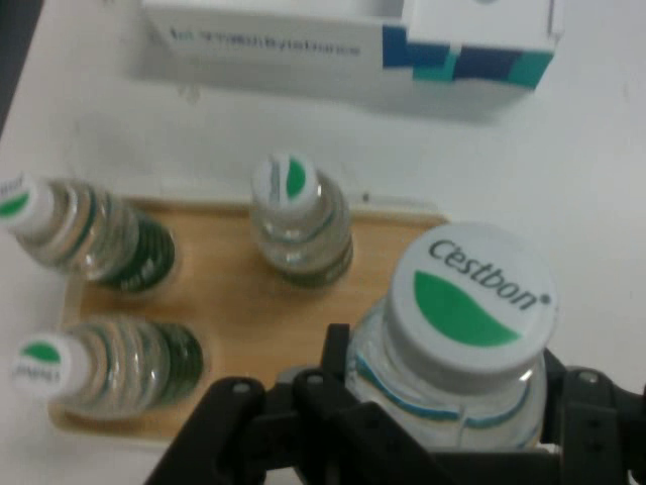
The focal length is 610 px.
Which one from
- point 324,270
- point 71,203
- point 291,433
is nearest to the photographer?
point 291,433

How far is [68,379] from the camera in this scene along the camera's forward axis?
0.947ft

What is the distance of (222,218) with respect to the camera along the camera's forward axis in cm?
48.5

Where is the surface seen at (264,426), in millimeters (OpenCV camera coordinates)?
(-12, 37, 124)

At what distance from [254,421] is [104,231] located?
26.3 cm

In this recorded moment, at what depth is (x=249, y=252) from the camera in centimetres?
47.7

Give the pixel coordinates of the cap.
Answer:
(473, 302)

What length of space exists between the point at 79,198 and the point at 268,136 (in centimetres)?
19.3

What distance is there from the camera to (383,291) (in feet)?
1.51

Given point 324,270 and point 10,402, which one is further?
point 10,402

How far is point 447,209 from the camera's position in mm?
473

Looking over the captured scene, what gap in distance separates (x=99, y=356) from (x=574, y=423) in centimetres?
25.9

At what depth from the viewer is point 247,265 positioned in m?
0.47

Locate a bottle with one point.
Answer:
[459,343]

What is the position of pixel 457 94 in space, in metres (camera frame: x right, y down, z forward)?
(0.107, -0.118, 0.490)

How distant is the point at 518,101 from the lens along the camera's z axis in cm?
48.4

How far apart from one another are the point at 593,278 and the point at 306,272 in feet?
0.74

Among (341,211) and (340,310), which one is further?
(340,310)

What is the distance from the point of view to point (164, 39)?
495 mm
